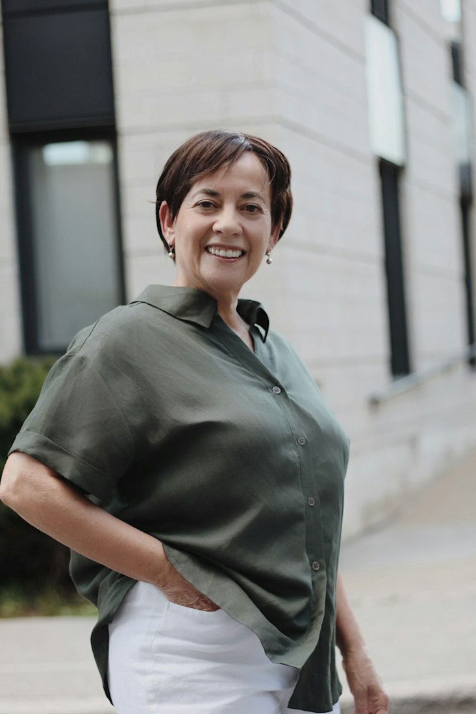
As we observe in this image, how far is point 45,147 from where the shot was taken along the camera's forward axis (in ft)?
28.1

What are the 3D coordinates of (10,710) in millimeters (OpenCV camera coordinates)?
(-1006, 1565, 4420)

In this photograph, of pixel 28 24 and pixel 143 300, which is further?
pixel 28 24

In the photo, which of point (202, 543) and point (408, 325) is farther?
point (408, 325)

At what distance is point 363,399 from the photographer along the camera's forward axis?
31.5ft

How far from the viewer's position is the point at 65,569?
23.0 feet

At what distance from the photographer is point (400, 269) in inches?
448

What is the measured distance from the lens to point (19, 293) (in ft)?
27.5

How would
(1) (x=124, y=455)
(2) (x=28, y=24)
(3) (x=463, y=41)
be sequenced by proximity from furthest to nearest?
(3) (x=463, y=41), (2) (x=28, y=24), (1) (x=124, y=455)

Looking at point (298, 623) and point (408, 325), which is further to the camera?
point (408, 325)

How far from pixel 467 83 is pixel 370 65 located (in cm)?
416

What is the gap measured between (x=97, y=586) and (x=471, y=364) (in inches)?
484

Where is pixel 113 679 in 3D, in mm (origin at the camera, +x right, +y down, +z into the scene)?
(-235, 613, 1904)

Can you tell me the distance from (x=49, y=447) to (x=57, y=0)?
24.2ft

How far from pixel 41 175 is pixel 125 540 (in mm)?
7169

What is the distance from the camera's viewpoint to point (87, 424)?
1.79 m

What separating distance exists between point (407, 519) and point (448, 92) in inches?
229

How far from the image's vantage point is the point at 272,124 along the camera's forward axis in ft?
27.1

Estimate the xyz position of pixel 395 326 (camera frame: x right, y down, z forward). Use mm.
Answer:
(1743, -336, 11364)

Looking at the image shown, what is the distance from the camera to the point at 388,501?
33.2ft

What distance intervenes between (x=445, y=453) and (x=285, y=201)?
10.3 metres

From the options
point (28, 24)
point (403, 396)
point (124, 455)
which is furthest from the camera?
point (403, 396)

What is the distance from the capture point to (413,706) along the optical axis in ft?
14.9
